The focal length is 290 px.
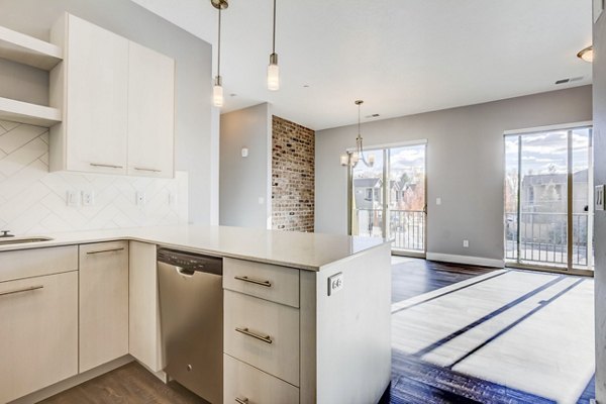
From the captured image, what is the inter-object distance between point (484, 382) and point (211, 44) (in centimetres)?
378

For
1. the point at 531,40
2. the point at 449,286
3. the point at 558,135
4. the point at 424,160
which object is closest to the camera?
the point at 531,40

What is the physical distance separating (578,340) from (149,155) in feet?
12.1

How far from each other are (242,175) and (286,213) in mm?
1206

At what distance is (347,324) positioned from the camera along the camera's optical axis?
1.26 meters

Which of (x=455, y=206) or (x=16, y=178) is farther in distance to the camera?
(x=455, y=206)

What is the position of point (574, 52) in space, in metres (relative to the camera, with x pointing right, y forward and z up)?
(3.04, 3.25, 1.68)

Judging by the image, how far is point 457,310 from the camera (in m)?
2.95

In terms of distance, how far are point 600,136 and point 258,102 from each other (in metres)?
4.55

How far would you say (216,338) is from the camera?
1.43 m

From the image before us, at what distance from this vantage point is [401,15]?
2.63 metres

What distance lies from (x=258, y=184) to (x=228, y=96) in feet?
5.07

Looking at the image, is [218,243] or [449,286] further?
[449,286]

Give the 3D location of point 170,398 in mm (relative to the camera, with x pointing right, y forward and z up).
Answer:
(-758, 1657, -1122)

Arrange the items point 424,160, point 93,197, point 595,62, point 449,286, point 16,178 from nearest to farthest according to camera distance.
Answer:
1. point 595,62
2. point 16,178
3. point 93,197
4. point 449,286
5. point 424,160

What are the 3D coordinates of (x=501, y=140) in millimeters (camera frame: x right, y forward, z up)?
(3317, 4852, 1021)

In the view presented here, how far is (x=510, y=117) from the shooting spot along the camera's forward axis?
15.6 ft

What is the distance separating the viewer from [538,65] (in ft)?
11.8

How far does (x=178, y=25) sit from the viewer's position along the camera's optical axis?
9.18 ft

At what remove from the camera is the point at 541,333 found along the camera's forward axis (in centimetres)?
244

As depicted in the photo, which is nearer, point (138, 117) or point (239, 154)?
point (138, 117)

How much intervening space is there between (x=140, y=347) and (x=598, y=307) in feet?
8.49

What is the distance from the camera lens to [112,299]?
186 cm
